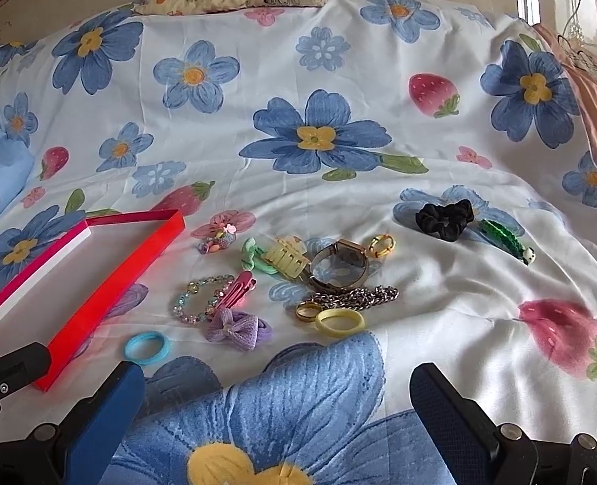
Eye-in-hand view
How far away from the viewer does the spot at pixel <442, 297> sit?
The depth is 263 mm.
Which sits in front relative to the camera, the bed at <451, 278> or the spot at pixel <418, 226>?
Pretty sure it's the bed at <451, 278>.
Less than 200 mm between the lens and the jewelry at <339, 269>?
Nope.
